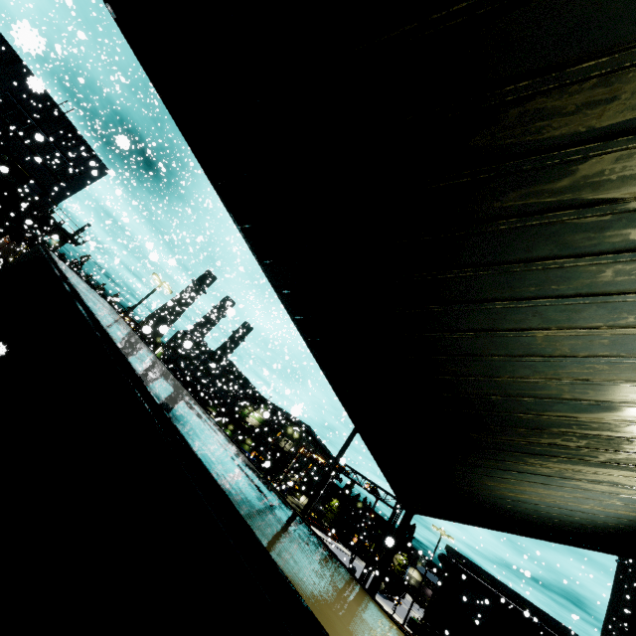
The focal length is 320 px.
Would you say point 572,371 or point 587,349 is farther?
point 572,371

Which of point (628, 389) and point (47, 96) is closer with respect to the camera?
point (628, 389)

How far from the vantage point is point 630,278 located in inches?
107

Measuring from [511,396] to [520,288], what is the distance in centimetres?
204

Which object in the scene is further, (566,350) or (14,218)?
(14,218)

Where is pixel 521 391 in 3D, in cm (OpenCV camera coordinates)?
(273, 98, 428)

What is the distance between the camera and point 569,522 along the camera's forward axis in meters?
7.59

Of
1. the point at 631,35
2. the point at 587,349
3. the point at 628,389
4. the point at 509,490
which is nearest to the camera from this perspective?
the point at 631,35

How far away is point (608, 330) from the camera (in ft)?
10.5

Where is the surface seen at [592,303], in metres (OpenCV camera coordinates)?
(2.59, -0.14, 3.00)

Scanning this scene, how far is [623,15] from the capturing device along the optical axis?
167 cm

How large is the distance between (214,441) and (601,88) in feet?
15.0

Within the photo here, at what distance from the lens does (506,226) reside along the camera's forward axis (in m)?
2.66

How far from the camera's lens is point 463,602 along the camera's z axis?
42.5 m

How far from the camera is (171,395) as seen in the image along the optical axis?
4.32 metres

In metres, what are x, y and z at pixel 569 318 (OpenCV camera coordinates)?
(2.53, 0.00, 3.20)

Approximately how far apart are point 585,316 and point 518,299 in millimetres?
657

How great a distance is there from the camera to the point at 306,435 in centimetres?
7081

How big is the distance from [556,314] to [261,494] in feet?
11.8

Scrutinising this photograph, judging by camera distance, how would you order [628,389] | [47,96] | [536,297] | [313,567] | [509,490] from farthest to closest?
[47,96], [509,490], [628,389], [536,297], [313,567]

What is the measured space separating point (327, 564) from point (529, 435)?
12.8ft

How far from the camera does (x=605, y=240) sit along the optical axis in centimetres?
255

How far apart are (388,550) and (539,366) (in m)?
9.42
